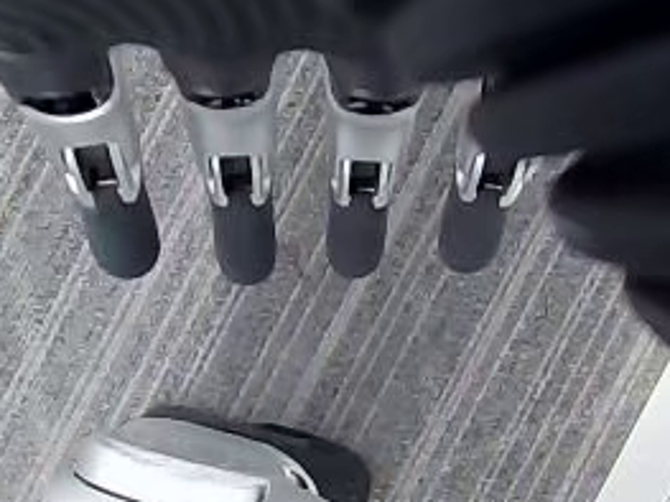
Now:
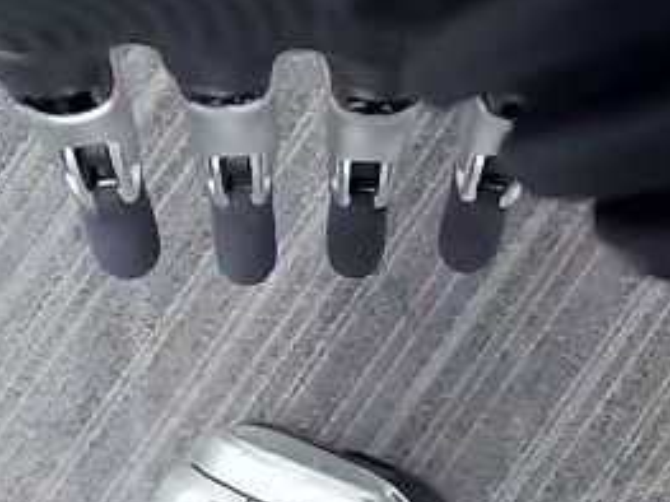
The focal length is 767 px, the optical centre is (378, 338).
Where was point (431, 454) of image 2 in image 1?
[346, 417]
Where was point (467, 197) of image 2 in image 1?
on the gripper
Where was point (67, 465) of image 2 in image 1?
out of view
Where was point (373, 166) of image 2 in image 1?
on the gripper
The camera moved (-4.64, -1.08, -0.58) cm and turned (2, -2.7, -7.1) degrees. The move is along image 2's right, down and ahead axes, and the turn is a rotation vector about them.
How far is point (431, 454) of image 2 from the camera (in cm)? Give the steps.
In image 1: (346, 417)
Lens distortion: small
Corrected for the turn = (346, 417) rotated by (-2, 2.7, 7.1) degrees = (371, 442)
Disparity in x = 371 − 431 = -60 px
Pixels from centre = 371 − 378 = -7 px
Depth = (focal length × move right − pixels from centre × move ahead) / disparity = (767 × (-4.64) − (-7) × (-0.58)) / (-60) = (-3558.88 − 4.06) / (-60) = -3562.94 / (-60) = 59.4 cm
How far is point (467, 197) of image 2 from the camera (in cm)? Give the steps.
In image 1: it moves with the camera, so can't triangulate
Depth by eye ≈ 20.1 cm
